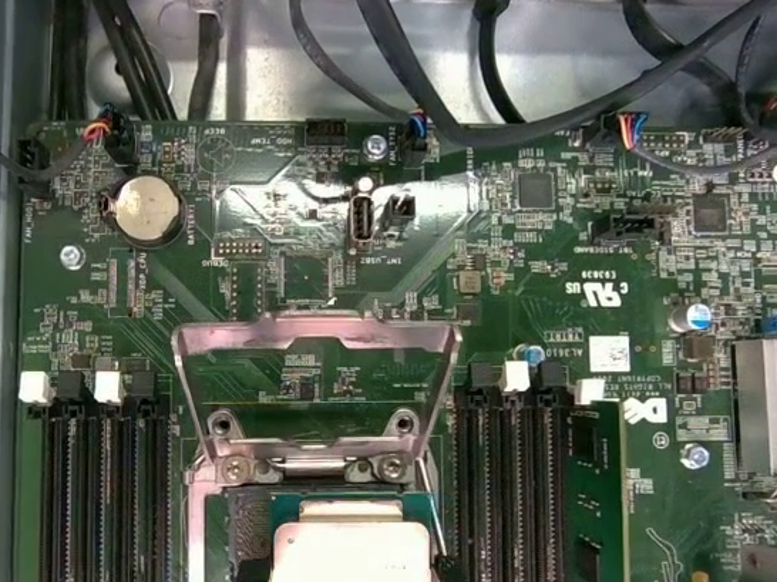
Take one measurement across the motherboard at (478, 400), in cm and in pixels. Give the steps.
Real size ≈ 21.8 cm
Edges: (21, 397), (768, 403)
Apparent size = √((768 − 21)² + (403 − 397)²) = 747 px
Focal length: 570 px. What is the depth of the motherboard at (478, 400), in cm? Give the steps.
Distance from the camera = focal length × real size ÷ apparent size = 570 × 21.8 ÷ 747 = 16.6 cm
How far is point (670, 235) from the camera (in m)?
0.179
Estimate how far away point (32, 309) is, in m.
0.172
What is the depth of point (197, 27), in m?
0.198
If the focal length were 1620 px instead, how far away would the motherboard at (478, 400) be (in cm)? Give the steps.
Distance from the camera = focal length × real size ÷ apparent size = 1620 × 21.8 ÷ 747 = 47.3 cm
